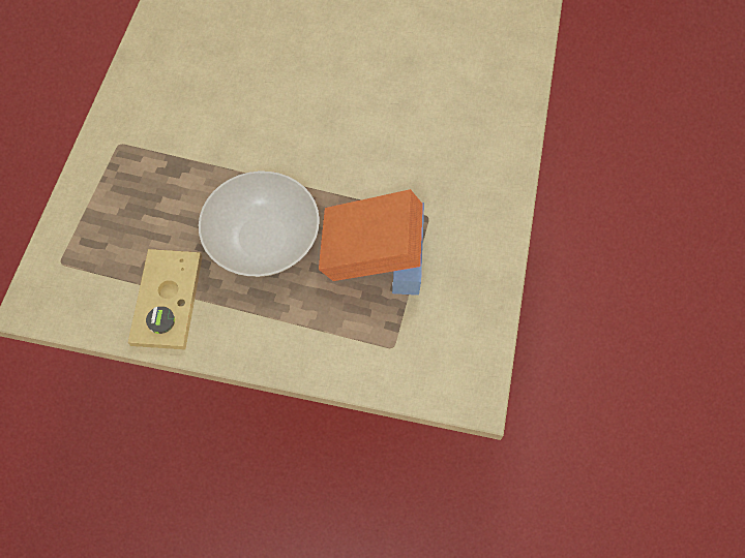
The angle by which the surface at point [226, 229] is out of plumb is 56 degrees.
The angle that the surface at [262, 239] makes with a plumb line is 90 degrees.
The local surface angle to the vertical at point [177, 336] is 90 degrees.
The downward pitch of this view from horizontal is 65 degrees.
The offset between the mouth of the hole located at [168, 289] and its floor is 1.3 centimeters.
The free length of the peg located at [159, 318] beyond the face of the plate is 0.7 centimeters.
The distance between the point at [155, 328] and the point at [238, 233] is 19.2 centimeters.
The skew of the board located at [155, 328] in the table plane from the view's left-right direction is 86 degrees.
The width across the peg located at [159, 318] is 3.9 centimeters.
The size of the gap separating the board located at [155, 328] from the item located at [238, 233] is 2.2 centimeters.
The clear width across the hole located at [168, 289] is 2.9 centimeters.
